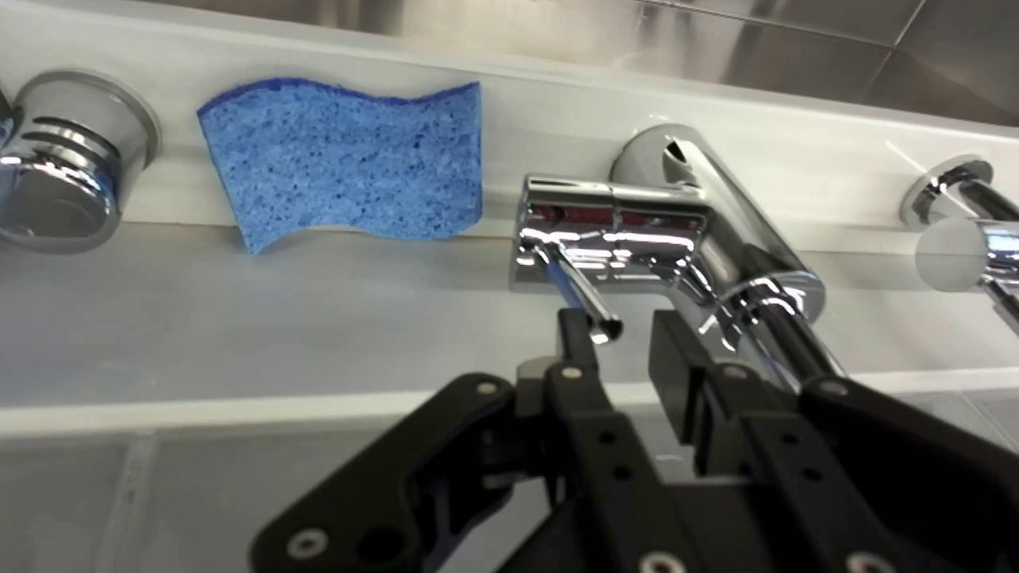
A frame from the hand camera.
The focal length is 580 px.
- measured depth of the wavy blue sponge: 24.3 centimetres.
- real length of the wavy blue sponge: 10.5 centimetres.
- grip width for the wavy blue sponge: 6.1 centimetres.
